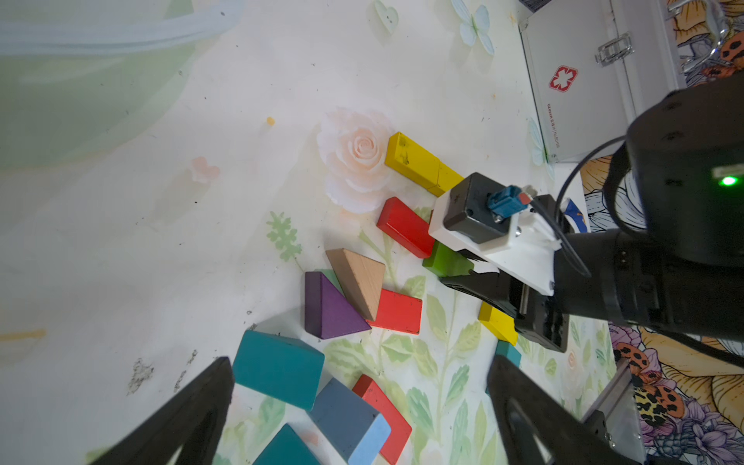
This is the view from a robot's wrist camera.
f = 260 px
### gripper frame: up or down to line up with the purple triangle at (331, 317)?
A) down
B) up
A

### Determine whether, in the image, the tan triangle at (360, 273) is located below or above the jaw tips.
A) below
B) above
B

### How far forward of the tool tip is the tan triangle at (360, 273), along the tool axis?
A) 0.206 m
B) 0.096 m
B

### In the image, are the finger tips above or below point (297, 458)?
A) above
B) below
A

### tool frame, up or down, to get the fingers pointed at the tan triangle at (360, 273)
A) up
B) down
B

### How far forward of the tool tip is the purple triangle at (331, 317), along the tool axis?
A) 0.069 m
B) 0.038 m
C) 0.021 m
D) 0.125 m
A

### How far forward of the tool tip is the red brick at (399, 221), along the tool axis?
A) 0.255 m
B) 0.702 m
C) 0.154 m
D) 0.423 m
C

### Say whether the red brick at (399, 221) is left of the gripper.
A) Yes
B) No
B

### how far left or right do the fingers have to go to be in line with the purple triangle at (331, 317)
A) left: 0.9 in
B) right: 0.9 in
A

